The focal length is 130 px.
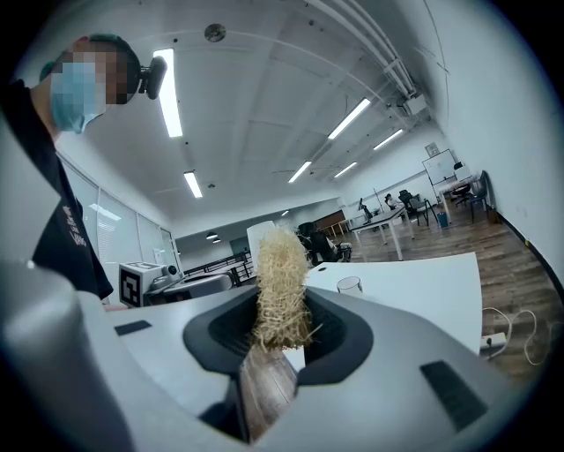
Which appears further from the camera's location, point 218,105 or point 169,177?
point 169,177

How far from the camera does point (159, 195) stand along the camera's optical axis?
345.5 cm

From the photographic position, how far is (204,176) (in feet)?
12.290

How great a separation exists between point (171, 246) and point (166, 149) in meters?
2.803

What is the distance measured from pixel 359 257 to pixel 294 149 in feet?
12.221

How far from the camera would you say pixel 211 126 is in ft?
7.807

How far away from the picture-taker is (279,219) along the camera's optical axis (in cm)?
568.2

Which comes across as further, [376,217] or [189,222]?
[189,222]

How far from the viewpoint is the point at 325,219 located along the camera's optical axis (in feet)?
19.872

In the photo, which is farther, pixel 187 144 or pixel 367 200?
pixel 367 200

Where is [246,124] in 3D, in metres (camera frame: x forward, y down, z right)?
(2.656, -2.290, -0.799)

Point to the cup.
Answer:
(349, 285)

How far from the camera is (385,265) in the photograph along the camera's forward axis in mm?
522

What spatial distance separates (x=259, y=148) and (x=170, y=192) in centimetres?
322.9

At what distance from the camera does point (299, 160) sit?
4.692 meters

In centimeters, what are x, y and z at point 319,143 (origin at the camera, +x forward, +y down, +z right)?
(402.3, -264.8, 131.5)

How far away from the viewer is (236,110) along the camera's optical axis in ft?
7.351

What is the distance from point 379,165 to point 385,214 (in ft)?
12.750
